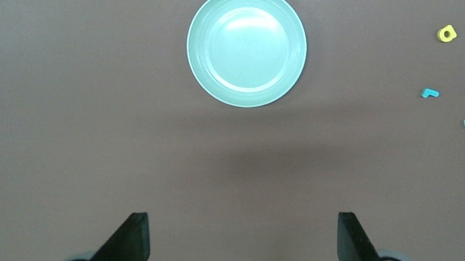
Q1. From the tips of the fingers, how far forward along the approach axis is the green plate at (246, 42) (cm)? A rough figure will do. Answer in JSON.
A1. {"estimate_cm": 40}

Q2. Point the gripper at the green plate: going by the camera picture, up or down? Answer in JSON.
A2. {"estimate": "up"}

